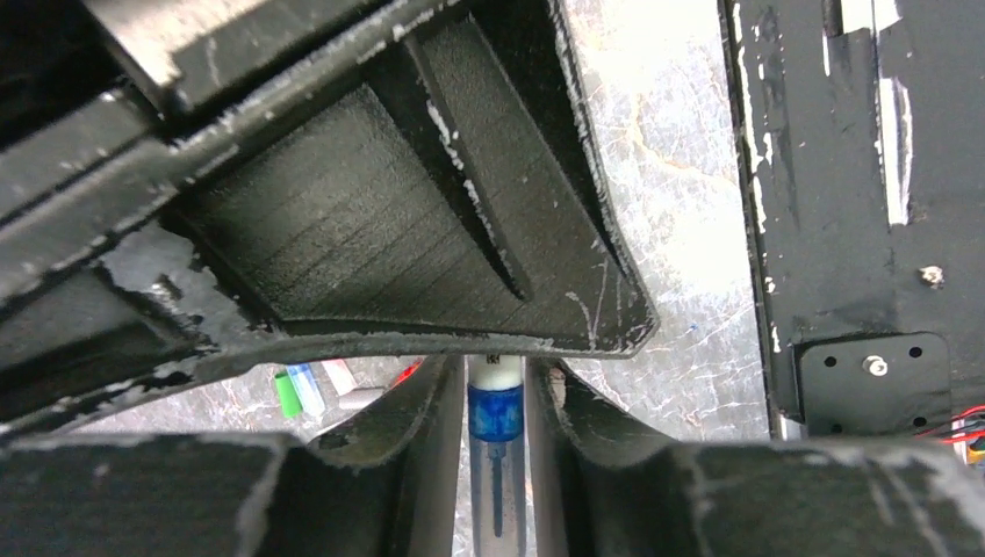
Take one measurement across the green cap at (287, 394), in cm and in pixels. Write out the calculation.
Real size ≈ 3.2 cm
Edges: (280, 373), (294, 416)
Size in the image = √((294 − 280)² + (416 − 373)²) = 45 px
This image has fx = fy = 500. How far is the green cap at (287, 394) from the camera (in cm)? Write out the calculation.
Distance from the camera = focal length × real size ÷ size in the image = 500 × 3.2 ÷ 45 = 35.6 cm
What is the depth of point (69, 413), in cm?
4.9
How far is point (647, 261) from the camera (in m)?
0.285
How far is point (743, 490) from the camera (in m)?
0.032
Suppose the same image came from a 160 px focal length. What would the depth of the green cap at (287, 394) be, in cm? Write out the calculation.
Distance from the camera = focal length × real size ÷ size in the image = 160 × 3.2 ÷ 45 = 11.4 cm
